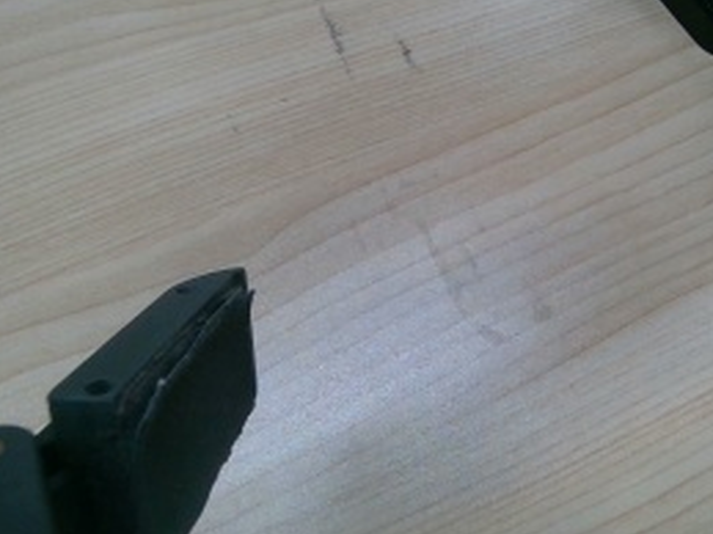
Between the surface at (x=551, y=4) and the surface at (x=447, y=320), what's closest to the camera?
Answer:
The surface at (x=447, y=320)
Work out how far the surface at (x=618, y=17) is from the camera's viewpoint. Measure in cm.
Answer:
20.1 centimetres
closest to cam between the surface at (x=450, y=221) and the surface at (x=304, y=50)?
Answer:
The surface at (x=450, y=221)
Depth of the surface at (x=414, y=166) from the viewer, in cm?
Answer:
18.8 centimetres
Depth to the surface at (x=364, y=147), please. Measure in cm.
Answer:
19.3 centimetres
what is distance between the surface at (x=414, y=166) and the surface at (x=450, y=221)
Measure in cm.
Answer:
2.2 centimetres
